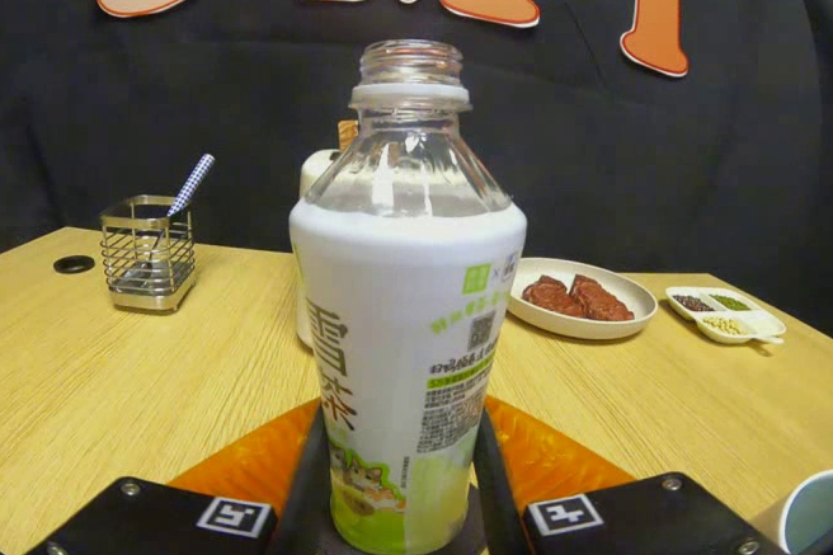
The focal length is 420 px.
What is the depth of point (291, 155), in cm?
53.6
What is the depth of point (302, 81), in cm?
50.8
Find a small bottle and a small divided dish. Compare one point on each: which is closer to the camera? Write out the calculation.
Small bottle: at (406, 220), depth: about 8.1 cm
Small divided dish: at (705, 302), depth: about 42.4 cm
Compare the depths: 8.1 < 42.4
Closer: small bottle
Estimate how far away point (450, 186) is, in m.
0.087
